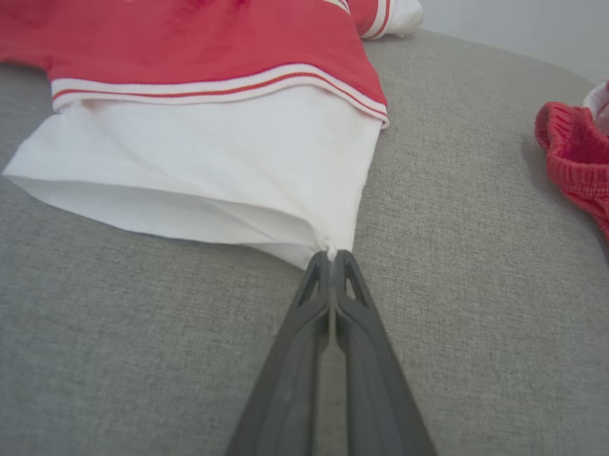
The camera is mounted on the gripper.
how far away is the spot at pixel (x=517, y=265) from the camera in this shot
The spot at pixel (x=517, y=265) sits about 0.127 meters away.
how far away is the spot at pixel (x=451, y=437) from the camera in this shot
The spot at pixel (x=451, y=437) sits about 0.088 meters away.
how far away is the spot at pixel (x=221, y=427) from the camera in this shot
The spot at pixel (x=221, y=427) sits about 0.091 meters away.
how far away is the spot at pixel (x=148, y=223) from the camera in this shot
The spot at pixel (x=148, y=223) sits about 0.136 meters away.
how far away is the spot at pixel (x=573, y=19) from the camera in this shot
The spot at pixel (x=573, y=19) sits about 0.428 meters away.
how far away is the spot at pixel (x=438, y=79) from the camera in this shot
The spot at pixel (x=438, y=79) sits about 0.225 meters away.
